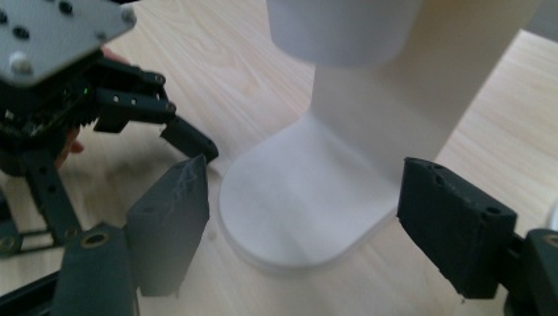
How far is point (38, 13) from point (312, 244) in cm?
17.1

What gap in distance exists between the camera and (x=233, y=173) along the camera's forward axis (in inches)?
8.29

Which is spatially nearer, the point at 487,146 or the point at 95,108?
the point at 95,108

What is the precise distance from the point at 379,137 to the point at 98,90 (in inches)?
7.22

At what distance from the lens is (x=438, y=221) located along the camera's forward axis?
0.081 m

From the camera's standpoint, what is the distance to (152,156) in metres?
0.231

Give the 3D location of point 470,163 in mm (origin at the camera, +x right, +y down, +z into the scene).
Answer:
(154, 5, 227)

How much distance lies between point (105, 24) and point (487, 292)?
6.61 inches

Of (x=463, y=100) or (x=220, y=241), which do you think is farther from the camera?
(x=220, y=241)

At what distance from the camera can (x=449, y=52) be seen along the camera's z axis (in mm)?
141

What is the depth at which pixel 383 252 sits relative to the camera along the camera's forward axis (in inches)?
7.10

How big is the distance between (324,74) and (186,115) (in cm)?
13.2

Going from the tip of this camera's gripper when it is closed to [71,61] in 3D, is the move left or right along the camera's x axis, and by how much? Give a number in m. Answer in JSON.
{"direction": "left", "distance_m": 0.091}

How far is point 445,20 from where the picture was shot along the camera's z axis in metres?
0.134

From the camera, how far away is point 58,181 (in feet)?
0.466

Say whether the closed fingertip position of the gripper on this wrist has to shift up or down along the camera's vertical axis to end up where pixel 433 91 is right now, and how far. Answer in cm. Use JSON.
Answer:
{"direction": "up", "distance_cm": 4.3}

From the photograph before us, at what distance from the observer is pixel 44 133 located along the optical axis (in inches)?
5.64

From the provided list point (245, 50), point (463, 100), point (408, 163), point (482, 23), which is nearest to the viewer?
point (408, 163)

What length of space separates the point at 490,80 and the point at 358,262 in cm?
26.0

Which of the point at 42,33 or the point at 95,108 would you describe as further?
the point at 95,108

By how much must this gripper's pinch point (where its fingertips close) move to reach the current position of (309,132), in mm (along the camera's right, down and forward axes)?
(17, -27, 124)

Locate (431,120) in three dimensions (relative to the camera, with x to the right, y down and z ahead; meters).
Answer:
(0.090, -0.022, 0.168)

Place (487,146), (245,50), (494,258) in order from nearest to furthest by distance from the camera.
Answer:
(494,258) → (487,146) → (245,50)

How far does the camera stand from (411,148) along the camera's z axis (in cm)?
18.7

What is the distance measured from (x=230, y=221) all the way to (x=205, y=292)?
1.72 inches

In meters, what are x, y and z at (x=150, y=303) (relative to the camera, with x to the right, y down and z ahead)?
(-0.072, 0.082, 0.160)

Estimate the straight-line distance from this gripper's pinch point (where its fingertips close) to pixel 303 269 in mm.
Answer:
83
